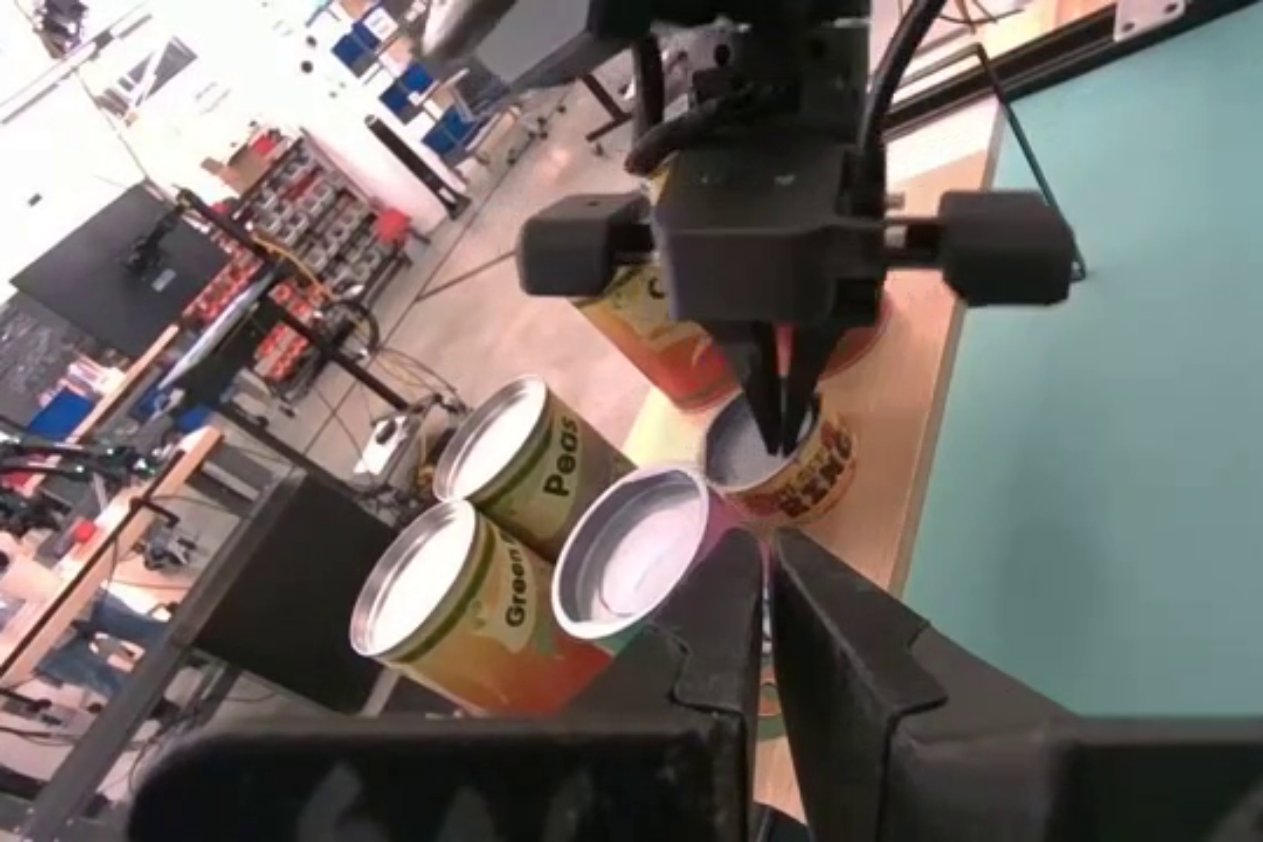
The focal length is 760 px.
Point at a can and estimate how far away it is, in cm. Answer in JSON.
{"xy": [450, 620], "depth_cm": 26.6}
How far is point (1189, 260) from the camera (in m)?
0.458
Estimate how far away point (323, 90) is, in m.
5.126
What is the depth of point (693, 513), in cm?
23.6
